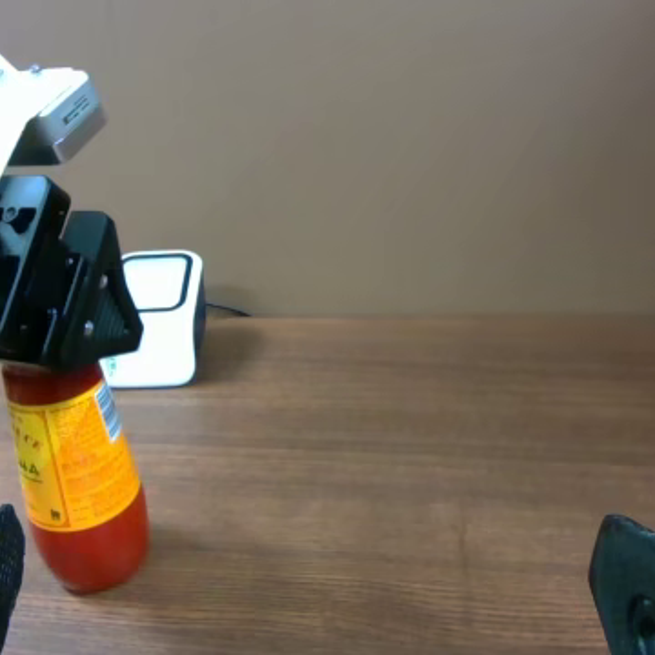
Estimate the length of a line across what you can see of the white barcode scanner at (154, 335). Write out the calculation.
Actual size ≈ 13.2 cm
Edges: (145, 386), (171, 251)
Apparent size = √((171 − 145)² + (386 − 251)²) = 137 px
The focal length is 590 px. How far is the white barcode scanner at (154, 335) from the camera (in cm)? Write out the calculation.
Distance = focal length × actual size ÷ apparent size = 590 × 13.2 ÷ 137 = 56.8 cm
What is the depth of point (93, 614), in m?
0.31
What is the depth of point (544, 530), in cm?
34.9
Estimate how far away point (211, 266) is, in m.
0.64
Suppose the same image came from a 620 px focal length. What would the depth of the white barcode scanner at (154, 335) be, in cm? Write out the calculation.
Distance = focal length × actual size ÷ apparent size = 620 × 13.2 ÷ 137 = 59.7 cm
